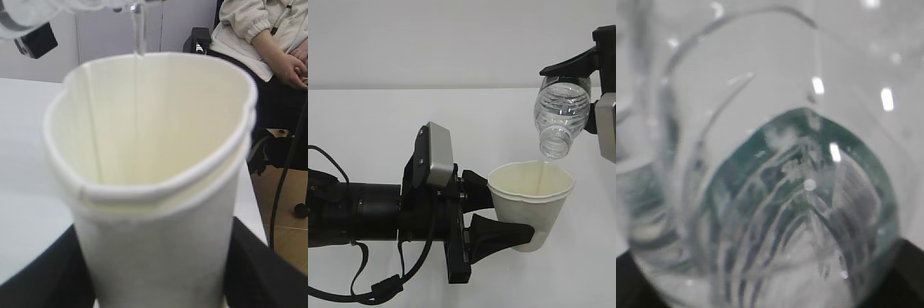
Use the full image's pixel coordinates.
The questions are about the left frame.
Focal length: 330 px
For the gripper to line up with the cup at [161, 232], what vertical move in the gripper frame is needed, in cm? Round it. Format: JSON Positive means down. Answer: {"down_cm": -3}
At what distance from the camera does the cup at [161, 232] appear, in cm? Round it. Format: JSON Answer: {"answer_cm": 7}
